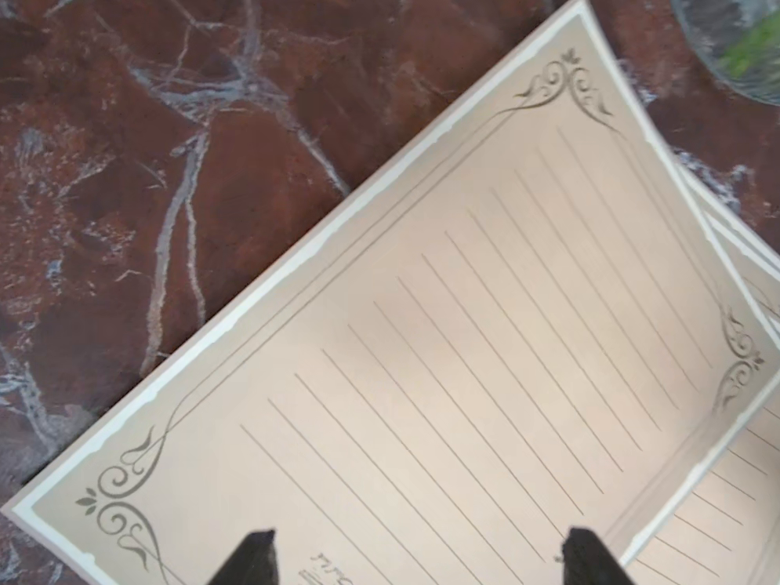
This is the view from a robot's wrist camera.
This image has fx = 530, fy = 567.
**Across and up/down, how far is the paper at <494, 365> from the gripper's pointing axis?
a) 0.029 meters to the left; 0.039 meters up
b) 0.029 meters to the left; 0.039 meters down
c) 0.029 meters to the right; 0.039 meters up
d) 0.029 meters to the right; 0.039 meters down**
d

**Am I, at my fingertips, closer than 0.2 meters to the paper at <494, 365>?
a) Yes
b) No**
a

